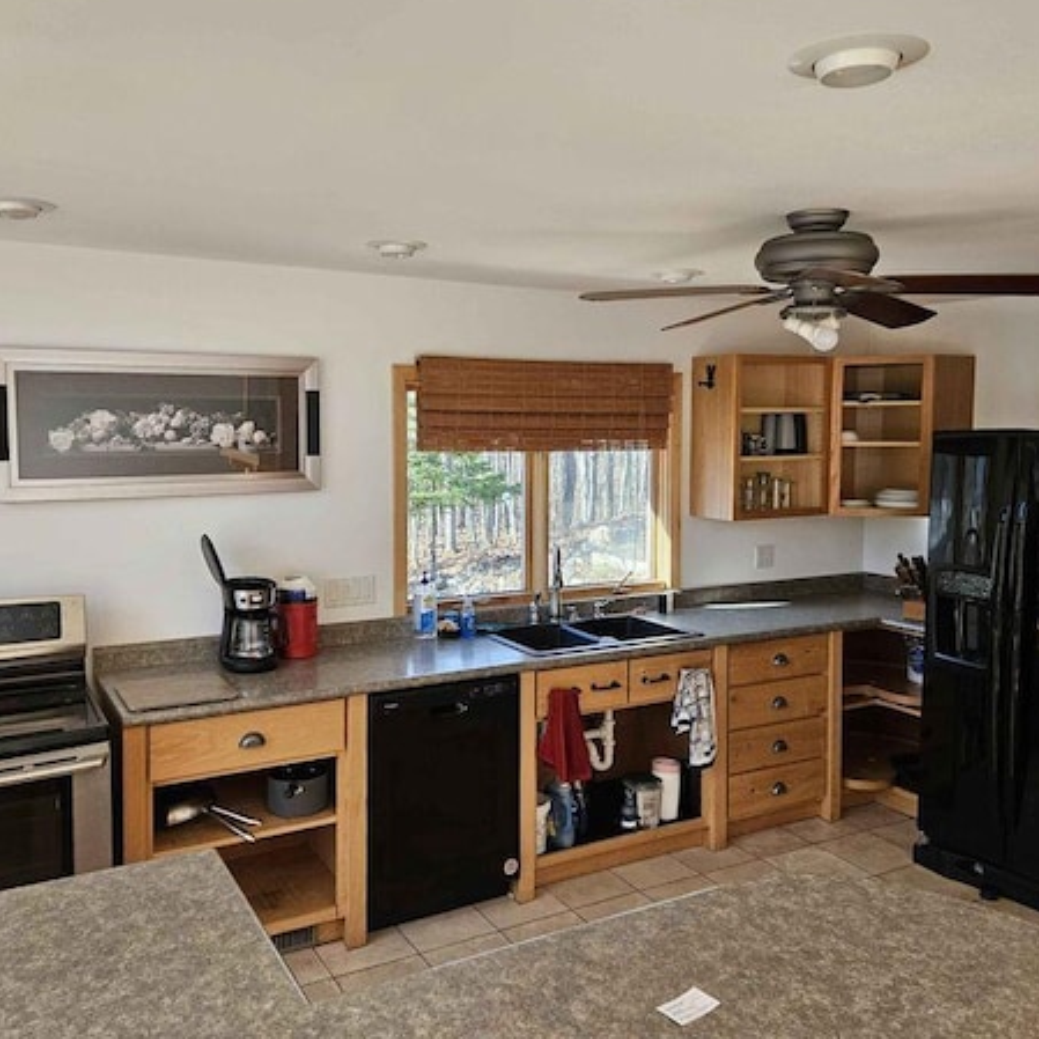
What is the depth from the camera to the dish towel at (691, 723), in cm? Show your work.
Edges: (690, 667), (696, 767)
Actual size parallel to the image plane ≈ 37.5 cm
Apparent size = √((696 − 690)² + (767 − 667)²) = 100 px
Focal length ≈ 1030 px
Distance = focal length × actual size / apparent size = 1030 × 37.5 / 100 = 386.2 cm
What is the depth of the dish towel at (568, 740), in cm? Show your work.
Edges: (553, 688), (568, 783)
Actual size parallel to the image plane ≈ 33.0 cm
Apparent size = √((568 − 553)² + (783 − 688)²) = 96 px
Distance = focal length × actual size / apparent size = 1030 × 33.0 / 96 = 354.1 cm
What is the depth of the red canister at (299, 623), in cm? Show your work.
Edges: (298, 576), (301, 659)
Actual size parallel to the image plane ≈ 28.4 cm
Apparent size = √((301 − 298)² + (659 − 576)²) = 83 px
Distance = focal length × actual size / apparent size = 1030 × 28.4 / 83 = 352.4 cm
